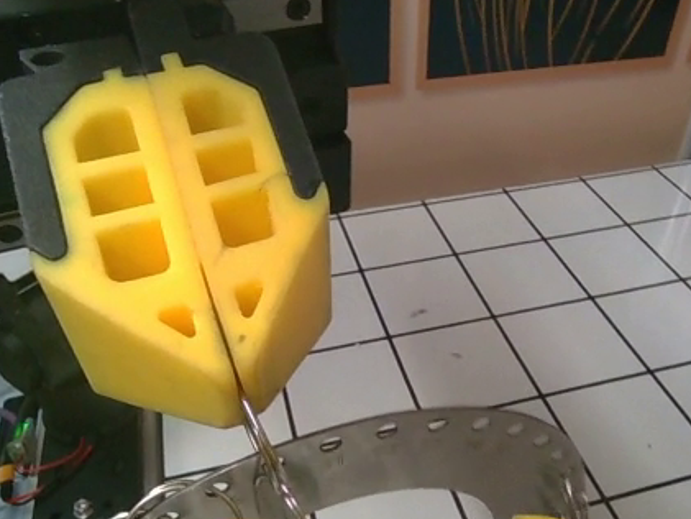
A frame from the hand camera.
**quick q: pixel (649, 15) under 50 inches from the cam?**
yes

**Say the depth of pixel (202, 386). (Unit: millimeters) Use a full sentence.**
Pixel (202, 386) lies at roughly 103 millimeters from the camera.

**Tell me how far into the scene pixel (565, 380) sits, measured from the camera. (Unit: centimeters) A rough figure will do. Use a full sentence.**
Relative to the camera, pixel (565, 380) sits at a depth of 53 centimeters.

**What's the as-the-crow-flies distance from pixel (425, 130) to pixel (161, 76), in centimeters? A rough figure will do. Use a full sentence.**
Measured in 3D, the distance from pixel (425, 130) to pixel (161, 76) is 68 centimeters.

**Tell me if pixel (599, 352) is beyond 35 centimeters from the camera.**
yes

